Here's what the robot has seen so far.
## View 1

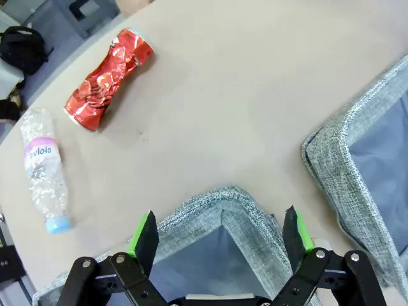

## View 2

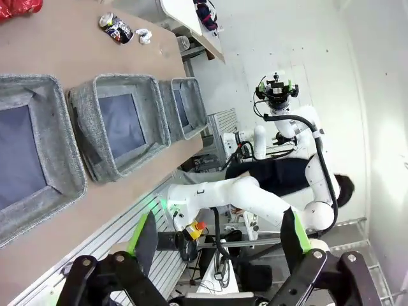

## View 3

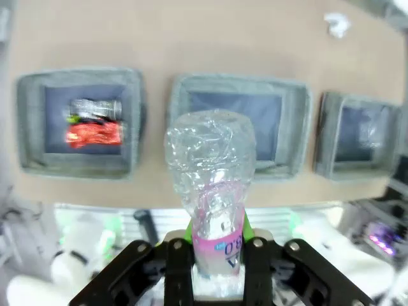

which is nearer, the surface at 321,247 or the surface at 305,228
The surface at 321,247.
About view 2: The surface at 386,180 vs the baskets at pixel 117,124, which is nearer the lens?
The baskets at pixel 117,124.
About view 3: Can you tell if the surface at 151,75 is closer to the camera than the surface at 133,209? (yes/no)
Yes.
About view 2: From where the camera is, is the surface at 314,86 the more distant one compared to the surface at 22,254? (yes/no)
Yes.
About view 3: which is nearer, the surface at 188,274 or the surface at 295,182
The surface at 188,274.
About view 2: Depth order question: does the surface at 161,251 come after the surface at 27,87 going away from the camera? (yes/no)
Yes.
